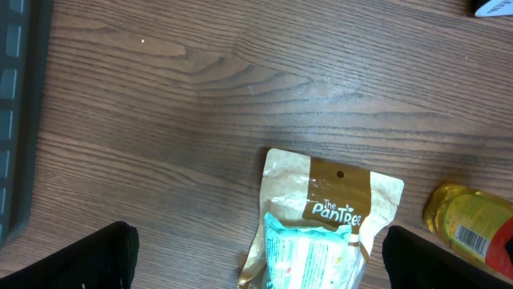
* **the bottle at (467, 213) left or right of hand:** Right.
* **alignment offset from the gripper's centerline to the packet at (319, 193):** Right 6 cm / down 8 cm.
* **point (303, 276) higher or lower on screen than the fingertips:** Lower.
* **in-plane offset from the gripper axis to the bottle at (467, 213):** Right 19 cm / down 8 cm.
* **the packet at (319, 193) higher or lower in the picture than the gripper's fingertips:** Higher.
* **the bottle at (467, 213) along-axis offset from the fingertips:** 11 cm.
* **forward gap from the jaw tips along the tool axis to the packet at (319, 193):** 13 cm.
